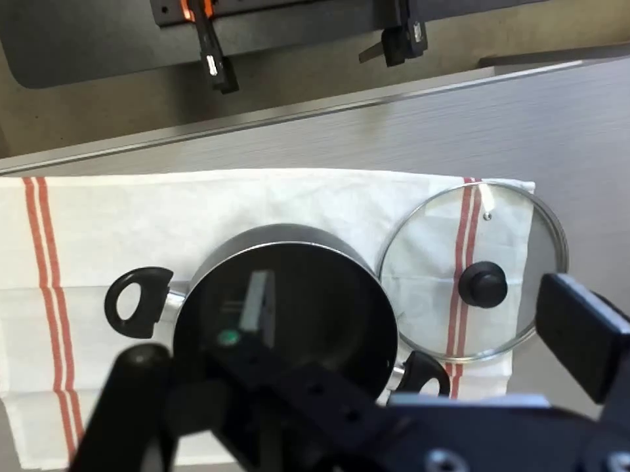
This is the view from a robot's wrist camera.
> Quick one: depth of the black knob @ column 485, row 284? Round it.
around 0.61 m
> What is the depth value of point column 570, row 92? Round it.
around 0.58 m
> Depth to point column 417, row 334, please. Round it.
around 0.65 m
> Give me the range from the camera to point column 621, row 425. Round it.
around 0.08 m
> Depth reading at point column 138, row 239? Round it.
around 0.59 m
